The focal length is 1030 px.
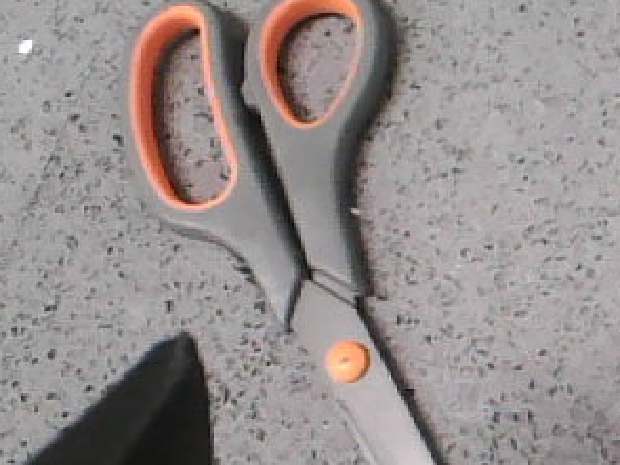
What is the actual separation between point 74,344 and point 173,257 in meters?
0.033

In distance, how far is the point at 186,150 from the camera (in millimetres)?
297

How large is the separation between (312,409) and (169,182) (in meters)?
0.076

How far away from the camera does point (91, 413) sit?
100 mm

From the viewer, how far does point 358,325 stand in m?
0.255

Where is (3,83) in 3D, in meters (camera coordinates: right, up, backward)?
(-0.092, 0.046, -0.328)

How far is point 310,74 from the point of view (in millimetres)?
295

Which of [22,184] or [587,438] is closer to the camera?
[587,438]

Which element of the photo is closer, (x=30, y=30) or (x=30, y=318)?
(x=30, y=318)

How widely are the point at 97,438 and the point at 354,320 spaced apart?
0.163 m

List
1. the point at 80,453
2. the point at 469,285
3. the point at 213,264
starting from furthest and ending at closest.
1. the point at 213,264
2. the point at 469,285
3. the point at 80,453

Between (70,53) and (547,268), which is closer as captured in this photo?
(547,268)

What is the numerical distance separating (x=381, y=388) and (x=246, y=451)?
0.120 feet

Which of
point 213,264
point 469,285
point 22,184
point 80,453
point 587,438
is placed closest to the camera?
point 80,453

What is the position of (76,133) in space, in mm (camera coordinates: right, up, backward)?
(-67, 29, -312)

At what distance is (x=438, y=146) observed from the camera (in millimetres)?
274

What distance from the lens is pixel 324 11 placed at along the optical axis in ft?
0.972

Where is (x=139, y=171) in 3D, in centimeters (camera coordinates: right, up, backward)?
(-4.6, 1.7, -28.9)

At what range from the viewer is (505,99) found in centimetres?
27.2

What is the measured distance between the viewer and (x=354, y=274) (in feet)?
0.850

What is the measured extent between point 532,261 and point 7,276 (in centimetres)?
14.4

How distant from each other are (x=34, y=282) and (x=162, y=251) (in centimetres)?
3.7

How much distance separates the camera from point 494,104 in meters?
0.273
